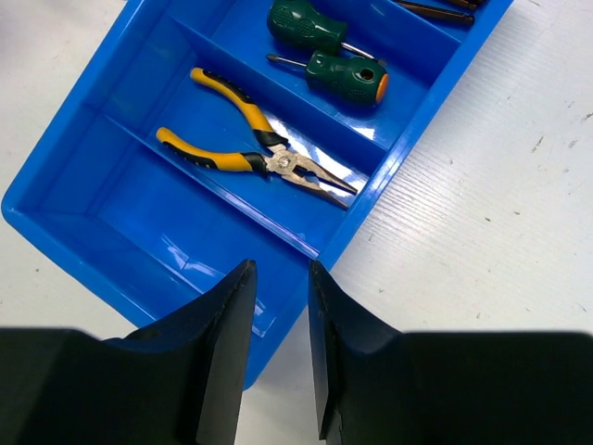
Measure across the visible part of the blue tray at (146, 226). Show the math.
True size ≈ 19.5 cm
Edges: (116, 21), (377, 199)
Size in the image = √((377 - 116)² + (199 - 21)²) = 316 px
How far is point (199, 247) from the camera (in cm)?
29.7
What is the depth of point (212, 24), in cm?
28.8
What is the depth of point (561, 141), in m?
0.269
